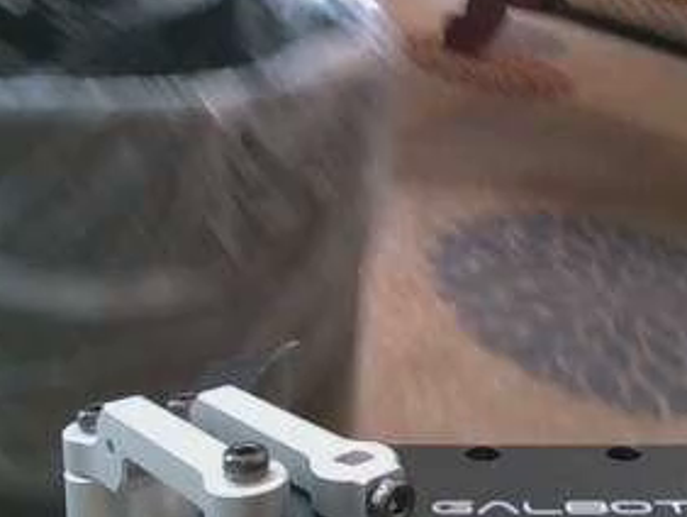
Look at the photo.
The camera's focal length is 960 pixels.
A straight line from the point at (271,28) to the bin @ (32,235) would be 16.7 centimetres long.
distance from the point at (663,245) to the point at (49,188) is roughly 87.8 centimetres
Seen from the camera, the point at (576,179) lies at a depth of 117.8 centimetres.
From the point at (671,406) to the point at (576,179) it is 46.7 centimetres.
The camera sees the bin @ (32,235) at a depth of 29.6 centimetres.
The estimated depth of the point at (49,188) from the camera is 28.9 centimetres.
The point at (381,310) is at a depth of 83.4 centimetres.
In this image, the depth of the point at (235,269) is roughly 32.3 centimetres.
